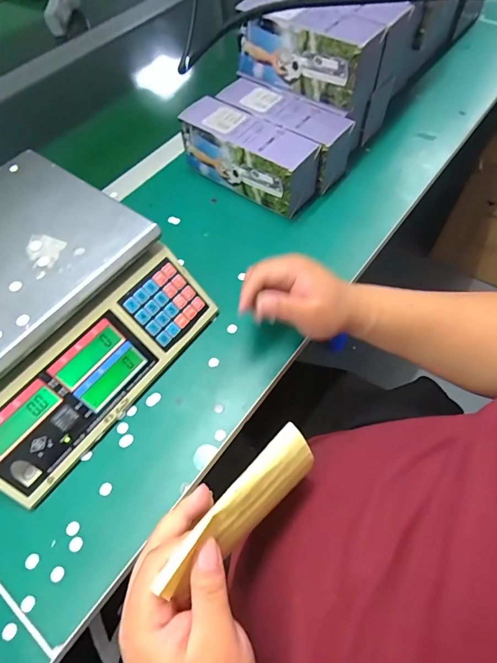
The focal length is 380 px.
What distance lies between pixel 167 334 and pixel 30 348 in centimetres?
13.3

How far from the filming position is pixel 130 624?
22.8 centimetres

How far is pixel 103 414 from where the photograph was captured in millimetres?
389

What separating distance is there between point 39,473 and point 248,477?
0.712ft

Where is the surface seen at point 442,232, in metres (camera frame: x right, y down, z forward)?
(0.711, -0.363, 1.411)

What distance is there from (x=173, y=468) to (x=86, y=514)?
87 millimetres

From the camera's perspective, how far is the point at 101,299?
0.385 meters

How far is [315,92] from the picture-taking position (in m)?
0.524

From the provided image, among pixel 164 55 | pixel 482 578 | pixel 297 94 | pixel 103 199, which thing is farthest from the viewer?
pixel 164 55

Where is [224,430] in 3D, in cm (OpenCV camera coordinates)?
(-2.4, 10.0, 38.9)

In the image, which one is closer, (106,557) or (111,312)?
(106,557)

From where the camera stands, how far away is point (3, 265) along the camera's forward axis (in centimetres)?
38.4

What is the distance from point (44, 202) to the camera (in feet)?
1.406

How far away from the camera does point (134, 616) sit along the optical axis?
23.0cm

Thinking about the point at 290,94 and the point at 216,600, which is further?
the point at 290,94

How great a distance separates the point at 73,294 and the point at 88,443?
146mm

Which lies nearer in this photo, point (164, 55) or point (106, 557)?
point (106, 557)

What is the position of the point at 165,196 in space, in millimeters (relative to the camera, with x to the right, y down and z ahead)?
(-122, -198, 565)

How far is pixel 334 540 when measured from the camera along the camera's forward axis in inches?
11.08

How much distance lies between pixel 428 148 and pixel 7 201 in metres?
0.586

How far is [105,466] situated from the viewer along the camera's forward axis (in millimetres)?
377

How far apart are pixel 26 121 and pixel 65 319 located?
950 millimetres

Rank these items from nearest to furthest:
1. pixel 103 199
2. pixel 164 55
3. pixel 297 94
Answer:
pixel 103 199 → pixel 297 94 → pixel 164 55
